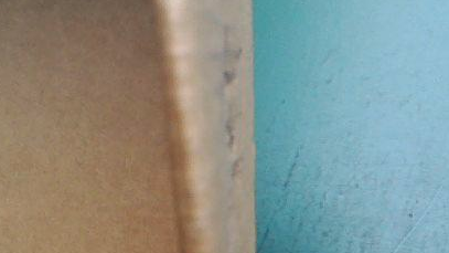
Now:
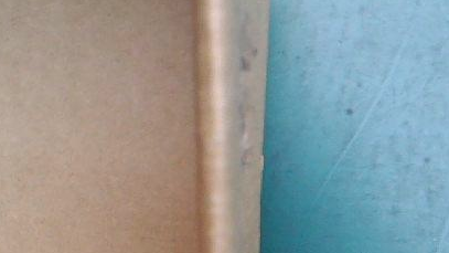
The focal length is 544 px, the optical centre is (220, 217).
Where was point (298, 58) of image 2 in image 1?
[383, 182]
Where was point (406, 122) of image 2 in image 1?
[443, 224]
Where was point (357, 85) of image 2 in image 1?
[416, 201]
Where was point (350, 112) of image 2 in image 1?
[410, 215]
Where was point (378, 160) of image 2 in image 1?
[426, 244]
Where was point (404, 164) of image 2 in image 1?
[441, 248]
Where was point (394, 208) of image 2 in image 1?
out of view
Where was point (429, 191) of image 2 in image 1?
out of view
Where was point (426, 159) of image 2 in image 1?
out of view
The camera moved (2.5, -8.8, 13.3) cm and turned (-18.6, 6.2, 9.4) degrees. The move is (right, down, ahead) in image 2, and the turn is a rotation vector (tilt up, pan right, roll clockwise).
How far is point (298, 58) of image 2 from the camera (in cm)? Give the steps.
Match in image 1: (383, 182)
Lens distortion: small
With the camera's turn undone = (383, 182) rotated by (18.6, -6.2, -9.4) degrees = (308, -26)
Parallax in y = -26 - 58 = -84 px
Pixels from centre = -26 - 217 = -243 px
Depth = (focal length × move down - pixels from centre × move ahead) / parallax = (544 × (-8.8) - (-243) × 13.3) / (-84) = (-4787.2 - (-3231.9)) / (-84) = -1555.3 / (-84) = 18.5 cm
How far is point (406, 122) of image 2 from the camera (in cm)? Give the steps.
Match in image 1: (443, 224)
Lens distortion: small
With the camera's turn undone = (443, 224) rotated by (18.6, -6.2, -9.4) degrees = (371, 12)
Parallax in y = 12 - 122 = -110 px
Pixels from centre = 12 - 217 = -205 px
Depth = (focal length × move down - pixels from centre × move ahead) / parallax = (544 × (-8.8) - (-205) × 13.3) / (-110) = (-4787.2 - (-2726.5)) / (-110) = -2060.7 / (-110) = 18.7 cm
